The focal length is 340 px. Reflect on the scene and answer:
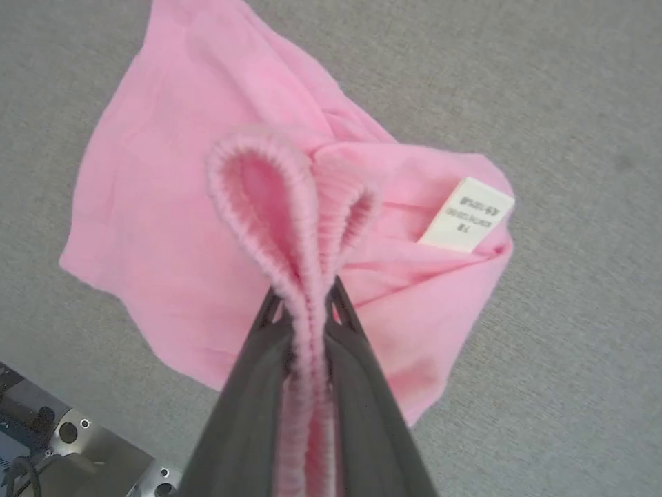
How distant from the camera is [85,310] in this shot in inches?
7.00

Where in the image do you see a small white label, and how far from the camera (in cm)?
(465,216), 16.2 cm

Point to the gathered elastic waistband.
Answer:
(266, 200)

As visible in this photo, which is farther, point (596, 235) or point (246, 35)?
point (596, 235)

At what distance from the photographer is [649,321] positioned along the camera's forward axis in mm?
189

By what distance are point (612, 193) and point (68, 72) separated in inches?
11.56

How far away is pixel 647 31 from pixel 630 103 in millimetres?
43

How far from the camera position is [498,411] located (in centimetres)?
18.4

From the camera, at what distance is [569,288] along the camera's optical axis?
18.4 cm

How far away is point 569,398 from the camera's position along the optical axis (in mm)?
186

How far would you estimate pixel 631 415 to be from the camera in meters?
0.19

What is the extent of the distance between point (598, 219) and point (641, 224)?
24 millimetres

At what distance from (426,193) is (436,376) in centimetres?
9.0

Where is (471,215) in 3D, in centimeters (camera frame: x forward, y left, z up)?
(16.3, -6.3, 1.5)

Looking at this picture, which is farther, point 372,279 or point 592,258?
point 592,258

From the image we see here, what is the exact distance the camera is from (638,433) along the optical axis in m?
0.19

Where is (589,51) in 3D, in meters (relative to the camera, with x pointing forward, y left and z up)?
(0.185, -0.133, 0.102)

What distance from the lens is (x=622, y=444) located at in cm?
19.1
